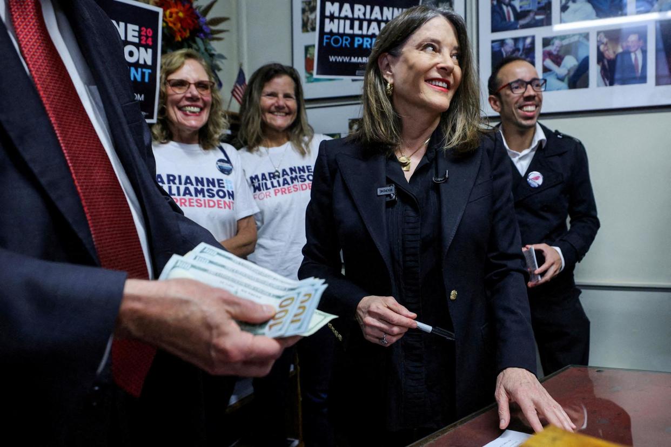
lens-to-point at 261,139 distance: 8.4 ft
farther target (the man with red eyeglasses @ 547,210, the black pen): the man with red eyeglasses
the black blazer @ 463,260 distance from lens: 5.1 ft
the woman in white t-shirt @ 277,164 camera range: 8.2 ft
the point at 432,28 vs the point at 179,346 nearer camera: the point at 179,346
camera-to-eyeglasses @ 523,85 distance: 7.8 ft
